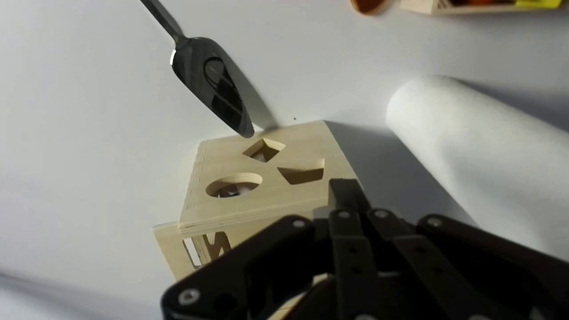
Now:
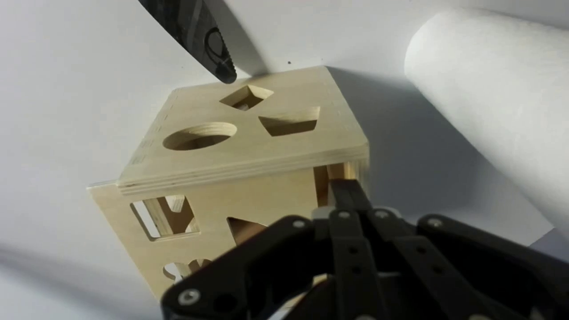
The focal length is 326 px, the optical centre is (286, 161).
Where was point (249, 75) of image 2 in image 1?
[262, 129]
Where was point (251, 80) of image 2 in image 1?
[264, 133]
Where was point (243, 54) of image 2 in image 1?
[256, 111]
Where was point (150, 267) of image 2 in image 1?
hidden
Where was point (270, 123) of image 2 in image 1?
[286, 172]
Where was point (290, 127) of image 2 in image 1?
[302, 175]
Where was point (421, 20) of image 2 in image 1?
[397, 84]
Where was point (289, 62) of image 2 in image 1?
[294, 118]
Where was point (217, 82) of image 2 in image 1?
[236, 136]
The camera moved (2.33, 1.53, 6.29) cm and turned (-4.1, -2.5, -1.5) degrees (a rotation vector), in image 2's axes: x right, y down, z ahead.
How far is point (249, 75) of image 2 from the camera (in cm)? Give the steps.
Same point in image 1: (262, 129)
Lens distortion: small
Without the rotation = (262, 129) rotated by (4.1, 2.5, 1.5) degrees = (277, 105)
Disparity in y = 105 - 75 = 30 px
Pixels from centre = 105 - 161 = -56 px
Depth = (focal length × move down - pixels from centre × move ahead) / disparity = (326 × 1.53 - (-56) × 6.29) / 30 = (498.78 - (-352.24)) / 30 = 851.02 / 30 = 28.4 cm
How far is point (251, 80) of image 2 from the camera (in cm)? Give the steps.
Same point in image 1: (264, 133)
Lens distortion: small
Without the rotation = (264, 133) rotated by (4.1, 2.5, 1.5) degrees = (279, 109)
Disparity in y = 109 - 80 = 29 px
Pixels from centre = 109 - 161 = -52 px
Depth = (focal length × move down - pixels from centre × move ahead) / disparity = (326 × 1.53 - (-52) × 6.29) / 29 = (498.78 - (-327.08)) / 29 = 825.86 / 29 = 28.5 cm
